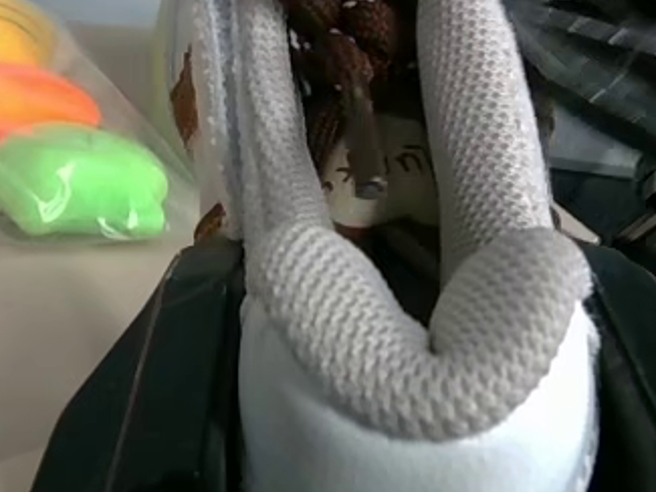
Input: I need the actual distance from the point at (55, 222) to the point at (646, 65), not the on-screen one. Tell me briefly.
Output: I'd say 0.322 m.
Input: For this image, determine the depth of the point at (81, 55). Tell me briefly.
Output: Roughly 0.543 m.
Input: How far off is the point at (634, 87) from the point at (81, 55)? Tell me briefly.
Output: It's about 0.509 m.
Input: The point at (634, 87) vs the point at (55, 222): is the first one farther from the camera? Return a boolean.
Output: false
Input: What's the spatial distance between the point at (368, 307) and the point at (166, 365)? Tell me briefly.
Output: Somewhere around 0.017 m.
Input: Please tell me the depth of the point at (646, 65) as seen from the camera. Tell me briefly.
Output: Approximately 0.090 m.
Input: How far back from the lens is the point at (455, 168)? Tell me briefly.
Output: The point at (455, 168) sits about 0.072 m away.
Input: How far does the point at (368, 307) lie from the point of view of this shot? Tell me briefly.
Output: About 0.062 m from the camera.
